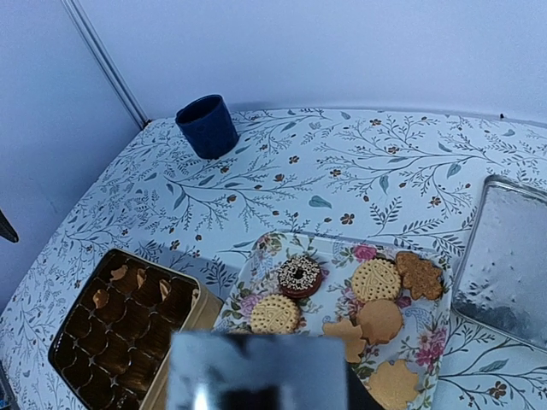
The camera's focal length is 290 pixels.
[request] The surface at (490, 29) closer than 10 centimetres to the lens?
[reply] No.
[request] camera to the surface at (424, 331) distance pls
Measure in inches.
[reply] Roughly 8 inches.
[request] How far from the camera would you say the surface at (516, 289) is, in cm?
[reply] Roughly 20 centimetres.
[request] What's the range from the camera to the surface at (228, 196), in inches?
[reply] Roughly 17 inches.
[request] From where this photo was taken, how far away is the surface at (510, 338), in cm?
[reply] Roughly 18 centimetres.
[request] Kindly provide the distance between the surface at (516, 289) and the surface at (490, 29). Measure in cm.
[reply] Roughly 35 centimetres.
